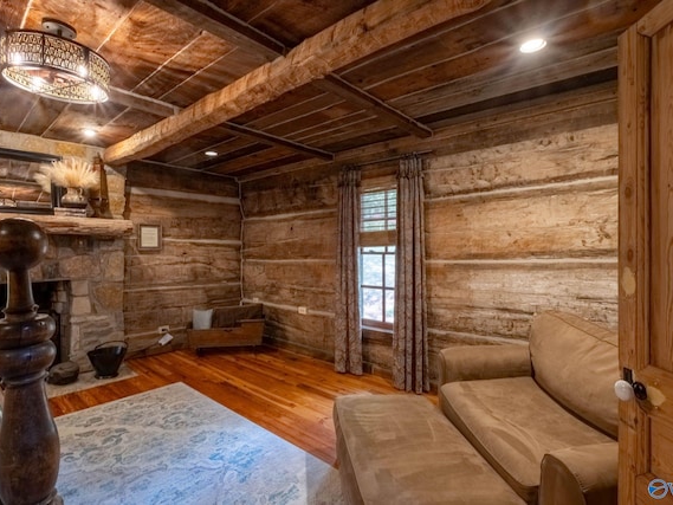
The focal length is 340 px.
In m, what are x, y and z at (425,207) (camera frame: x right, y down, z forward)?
(0.88, -0.44, 3.38)

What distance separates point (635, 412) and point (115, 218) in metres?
4.71

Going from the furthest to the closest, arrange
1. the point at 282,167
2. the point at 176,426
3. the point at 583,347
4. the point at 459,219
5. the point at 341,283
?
the point at 282,167
the point at 341,283
the point at 459,219
the point at 176,426
the point at 583,347

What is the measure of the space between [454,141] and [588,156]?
3.50ft

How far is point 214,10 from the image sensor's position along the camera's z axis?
1663 mm

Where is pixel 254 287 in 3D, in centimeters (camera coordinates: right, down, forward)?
(-122, 53, 519)

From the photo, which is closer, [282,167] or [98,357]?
[98,357]

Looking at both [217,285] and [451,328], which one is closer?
[451,328]

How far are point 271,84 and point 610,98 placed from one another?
2.33 meters

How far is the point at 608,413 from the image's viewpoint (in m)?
1.57

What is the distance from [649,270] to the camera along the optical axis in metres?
0.98

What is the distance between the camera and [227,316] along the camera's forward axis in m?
4.68

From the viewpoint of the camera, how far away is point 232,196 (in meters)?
5.30

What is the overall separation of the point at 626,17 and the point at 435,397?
297cm

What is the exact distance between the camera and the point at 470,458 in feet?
5.02

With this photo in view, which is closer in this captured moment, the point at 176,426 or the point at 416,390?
the point at 176,426

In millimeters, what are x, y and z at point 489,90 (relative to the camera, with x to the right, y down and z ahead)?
(1121, -1189, 2508)

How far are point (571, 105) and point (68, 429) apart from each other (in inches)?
177

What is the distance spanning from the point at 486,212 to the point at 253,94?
213cm

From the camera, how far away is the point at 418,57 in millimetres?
2057

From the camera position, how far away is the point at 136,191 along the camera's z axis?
4349 millimetres

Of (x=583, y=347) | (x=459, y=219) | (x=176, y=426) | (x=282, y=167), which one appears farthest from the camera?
(x=282, y=167)

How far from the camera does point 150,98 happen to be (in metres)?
2.67
